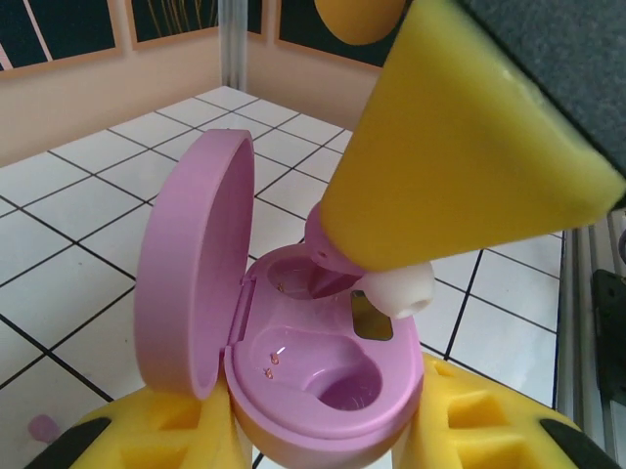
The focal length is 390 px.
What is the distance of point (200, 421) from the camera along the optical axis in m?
0.062

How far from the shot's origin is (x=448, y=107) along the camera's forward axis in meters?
0.045

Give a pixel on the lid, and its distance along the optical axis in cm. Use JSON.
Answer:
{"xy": [191, 265], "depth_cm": 5.0}

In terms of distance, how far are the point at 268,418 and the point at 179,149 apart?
0.604 m

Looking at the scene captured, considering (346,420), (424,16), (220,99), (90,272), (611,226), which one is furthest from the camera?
(220,99)

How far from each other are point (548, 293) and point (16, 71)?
0.727 m

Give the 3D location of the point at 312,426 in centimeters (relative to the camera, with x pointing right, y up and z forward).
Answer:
(0.0, -3.1, 6.2)

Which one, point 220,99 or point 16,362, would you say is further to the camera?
point 220,99

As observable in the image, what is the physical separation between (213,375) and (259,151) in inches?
23.26

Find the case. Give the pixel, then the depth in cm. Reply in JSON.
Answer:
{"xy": [294, 353], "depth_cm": 7.8}

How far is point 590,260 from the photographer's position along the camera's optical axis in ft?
1.717

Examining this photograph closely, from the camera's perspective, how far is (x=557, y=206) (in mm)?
44

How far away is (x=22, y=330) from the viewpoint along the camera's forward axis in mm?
339

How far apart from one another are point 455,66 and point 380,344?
0.053 meters

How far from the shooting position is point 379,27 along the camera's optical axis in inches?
26.86

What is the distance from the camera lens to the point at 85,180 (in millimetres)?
516

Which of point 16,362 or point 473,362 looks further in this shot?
point 473,362

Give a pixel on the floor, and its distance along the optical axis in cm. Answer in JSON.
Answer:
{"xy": [89, 265], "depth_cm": 40.5}

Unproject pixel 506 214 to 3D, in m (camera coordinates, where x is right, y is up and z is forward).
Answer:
(0.024, 0.003, 0.048)

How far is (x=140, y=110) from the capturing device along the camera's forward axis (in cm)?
69.4

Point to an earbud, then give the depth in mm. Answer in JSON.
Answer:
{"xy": [396, 291], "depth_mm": 67}
